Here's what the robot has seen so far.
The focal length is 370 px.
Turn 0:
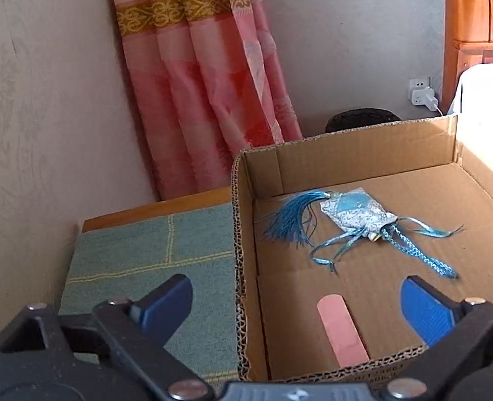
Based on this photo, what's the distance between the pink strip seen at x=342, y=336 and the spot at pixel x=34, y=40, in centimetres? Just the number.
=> 44.8
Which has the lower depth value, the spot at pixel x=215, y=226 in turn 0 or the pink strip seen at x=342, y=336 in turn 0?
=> pink strip seen at x=342, y=336 in turn 0
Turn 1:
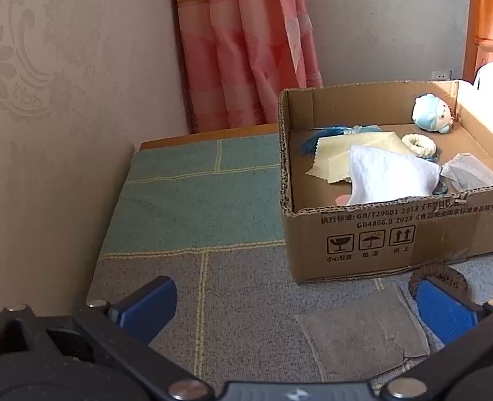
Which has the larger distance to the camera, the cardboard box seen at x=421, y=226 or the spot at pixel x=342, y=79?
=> spot at pixel x=342, y=79
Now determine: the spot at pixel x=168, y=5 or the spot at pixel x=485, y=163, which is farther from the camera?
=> spot at pixel x=168, y=5
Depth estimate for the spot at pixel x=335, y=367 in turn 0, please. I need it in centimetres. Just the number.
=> 22.6
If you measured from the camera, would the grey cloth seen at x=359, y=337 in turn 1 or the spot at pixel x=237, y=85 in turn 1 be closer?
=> grey cloth seen at x=359, y=337 in turn 1
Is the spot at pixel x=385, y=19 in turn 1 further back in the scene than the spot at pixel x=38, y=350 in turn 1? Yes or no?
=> yes
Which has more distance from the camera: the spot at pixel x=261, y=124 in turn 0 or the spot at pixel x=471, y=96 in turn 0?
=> spot at pixel x=471, y=96 in turn 0
